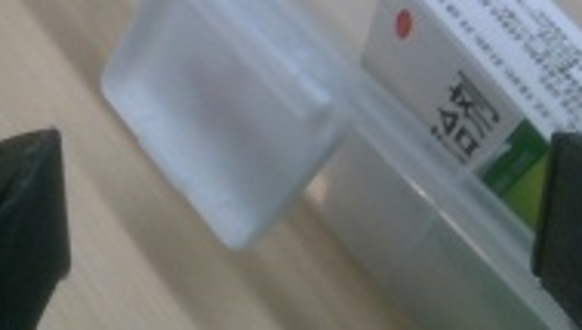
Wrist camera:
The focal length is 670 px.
From where this photo was taken, how far away is the surface at (343, 106) (cm)? No need to be exact. Number only.
15

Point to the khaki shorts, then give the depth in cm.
no khaki shorts in this image

For this image, determine the depth of the surface at (198, 75). Give it in cm. No need to be exact. Number only.
18

Can the camera see the white medicine box right now? (yes/no)
yes

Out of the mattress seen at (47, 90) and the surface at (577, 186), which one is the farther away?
not in view

